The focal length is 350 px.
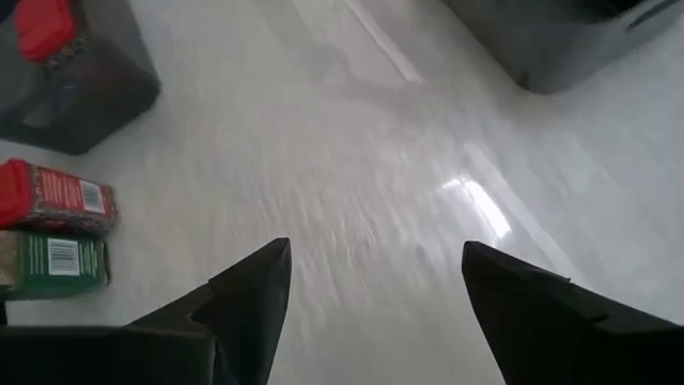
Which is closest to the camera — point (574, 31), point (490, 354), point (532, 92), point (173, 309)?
point (173, 309)

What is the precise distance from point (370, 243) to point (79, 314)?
28.2 cm

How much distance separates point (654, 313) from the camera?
0.660 ft

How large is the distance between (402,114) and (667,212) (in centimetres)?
18.5

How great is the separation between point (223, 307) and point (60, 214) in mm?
301

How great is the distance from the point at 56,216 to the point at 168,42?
0.222 meters

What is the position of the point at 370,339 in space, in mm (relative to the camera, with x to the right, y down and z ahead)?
(16, 102, 241)

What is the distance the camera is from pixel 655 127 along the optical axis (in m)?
0.228

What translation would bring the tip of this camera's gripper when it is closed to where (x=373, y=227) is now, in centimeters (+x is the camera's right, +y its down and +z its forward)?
(0.9, 0.7, 15.4)

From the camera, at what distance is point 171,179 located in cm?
33.1

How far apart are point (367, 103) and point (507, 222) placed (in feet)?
0.479

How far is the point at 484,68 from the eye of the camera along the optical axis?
273 mm

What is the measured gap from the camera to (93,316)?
313 mm

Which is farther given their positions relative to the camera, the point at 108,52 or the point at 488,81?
the point at 108,52

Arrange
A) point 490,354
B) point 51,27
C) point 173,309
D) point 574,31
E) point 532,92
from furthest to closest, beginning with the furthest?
point 51,27
point 532,92
point 490,354
point 574,31
point 173,309

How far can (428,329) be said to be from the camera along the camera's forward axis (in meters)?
0.232

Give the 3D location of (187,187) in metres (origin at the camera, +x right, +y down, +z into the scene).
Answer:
(-0.149, -0.006, 0.323)

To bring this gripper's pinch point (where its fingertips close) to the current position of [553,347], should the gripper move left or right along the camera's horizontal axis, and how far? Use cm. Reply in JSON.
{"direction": "right", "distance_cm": 3.0}

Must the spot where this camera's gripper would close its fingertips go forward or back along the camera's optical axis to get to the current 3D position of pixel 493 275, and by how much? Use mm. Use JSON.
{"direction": "back", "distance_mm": 22}

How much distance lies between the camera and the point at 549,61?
20.9cm

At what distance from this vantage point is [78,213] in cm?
29.3

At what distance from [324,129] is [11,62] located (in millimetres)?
276

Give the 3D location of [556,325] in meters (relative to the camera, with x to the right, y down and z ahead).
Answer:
(0.040, 0.025, 0.066)

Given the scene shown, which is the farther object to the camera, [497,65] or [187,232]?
[187,232]

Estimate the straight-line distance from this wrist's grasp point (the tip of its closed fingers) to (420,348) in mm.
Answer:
153

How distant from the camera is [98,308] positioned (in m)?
0.313
